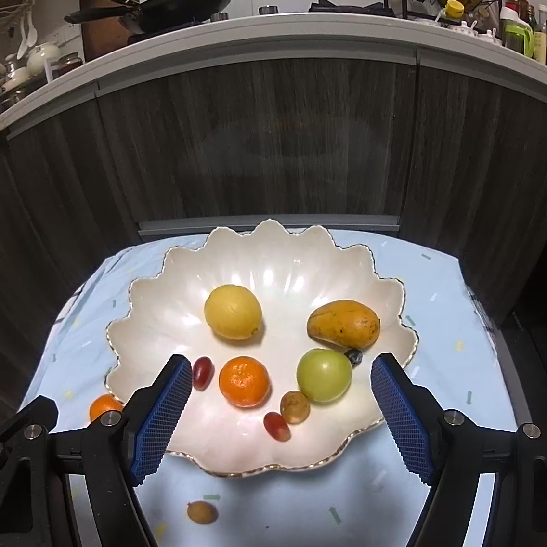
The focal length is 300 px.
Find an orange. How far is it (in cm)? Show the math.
Pixel: (243, 378)
Opposite edges: (218, 382), (270, 382)
Apparent span = 270 - 218 = 52 px
Real span ~ 4.5 cm
Depth = focal length * real span / apparent span = 300 * 4.5 / 52 = 26.0 cm
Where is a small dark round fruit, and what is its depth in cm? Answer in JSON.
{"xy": [358, 356], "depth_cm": 26.8}
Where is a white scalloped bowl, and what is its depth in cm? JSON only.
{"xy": [294, 273], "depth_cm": 35.3}
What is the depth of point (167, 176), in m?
0.545
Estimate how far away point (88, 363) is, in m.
0.292
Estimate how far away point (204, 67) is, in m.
0.396
